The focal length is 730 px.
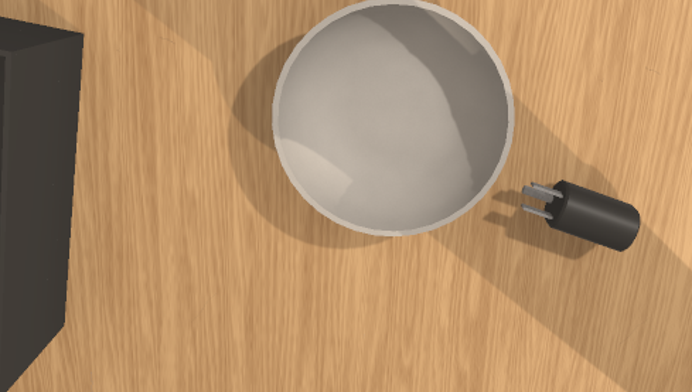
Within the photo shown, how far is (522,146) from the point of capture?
387 mm

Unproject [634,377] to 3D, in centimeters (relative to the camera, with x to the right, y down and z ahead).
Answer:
(17.4, 10.9, 42.7)

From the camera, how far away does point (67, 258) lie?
419 mm

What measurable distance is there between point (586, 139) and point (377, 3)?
0.137 m

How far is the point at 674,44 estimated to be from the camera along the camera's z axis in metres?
0.367

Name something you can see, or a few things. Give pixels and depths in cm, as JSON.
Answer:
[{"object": "plug", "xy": [586, 214], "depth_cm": 36.6}, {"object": "bowl", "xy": [392, 116], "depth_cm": 38.2}]

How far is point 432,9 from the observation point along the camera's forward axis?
335mm

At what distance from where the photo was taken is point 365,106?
381 mm

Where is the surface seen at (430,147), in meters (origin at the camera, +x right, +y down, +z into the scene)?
(0.045, -0.026, 0.386)

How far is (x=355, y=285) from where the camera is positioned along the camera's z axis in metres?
0.418

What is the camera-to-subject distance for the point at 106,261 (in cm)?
42.1

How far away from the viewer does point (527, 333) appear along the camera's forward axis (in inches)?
16.61
